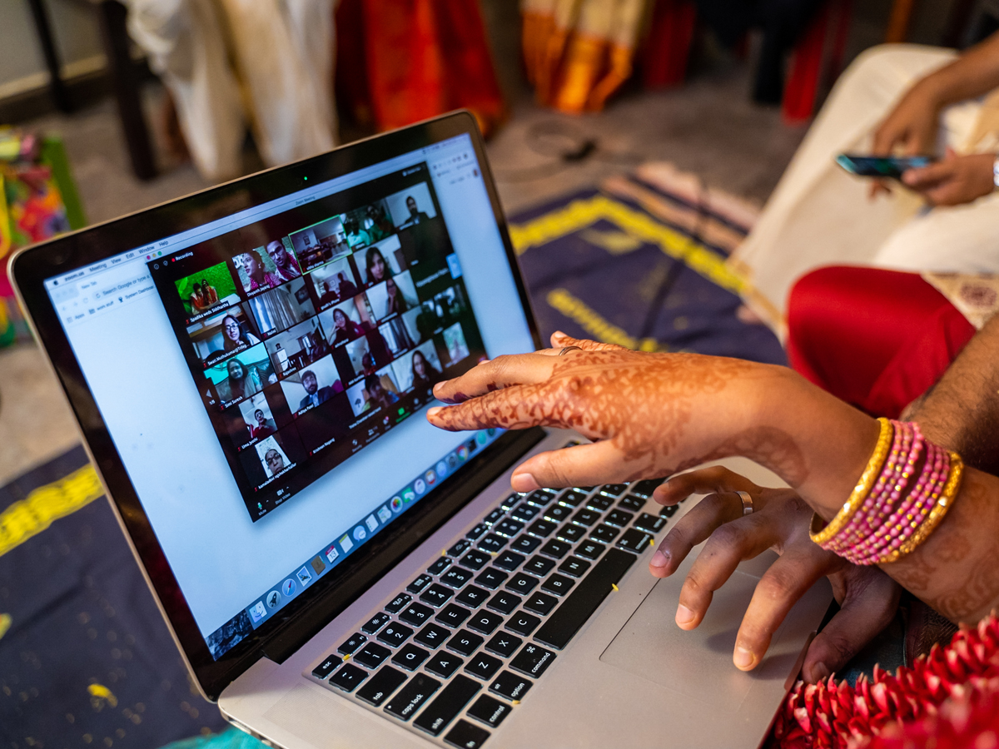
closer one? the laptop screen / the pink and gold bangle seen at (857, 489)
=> The closer one is the pink and gold bangle.
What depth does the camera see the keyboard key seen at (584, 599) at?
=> The keyboard key seen at (584, 599) sits about 53.9 centimetres away.
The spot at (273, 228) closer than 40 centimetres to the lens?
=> no
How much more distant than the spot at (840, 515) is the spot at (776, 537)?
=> Looks like 7.5 centimetres.
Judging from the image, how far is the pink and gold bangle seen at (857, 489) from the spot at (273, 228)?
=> Roughly 30.4 centimetres in a straight line.
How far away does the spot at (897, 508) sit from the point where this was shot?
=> I'd estimate 44.4 centimetres.
